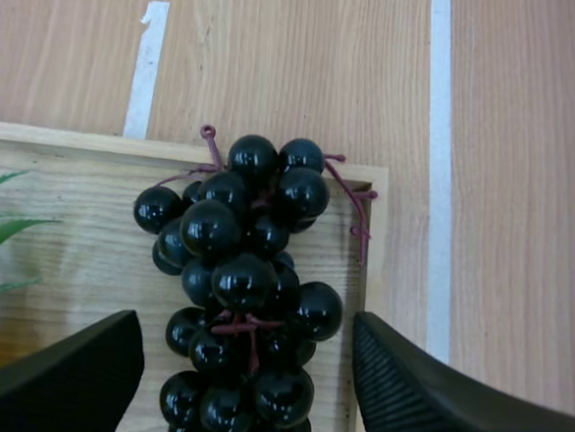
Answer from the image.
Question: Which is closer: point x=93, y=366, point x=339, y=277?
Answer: Point x=93, y=366.

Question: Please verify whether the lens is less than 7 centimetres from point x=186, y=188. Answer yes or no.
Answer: No.

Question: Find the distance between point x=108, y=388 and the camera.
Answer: 9.7 centimetres.

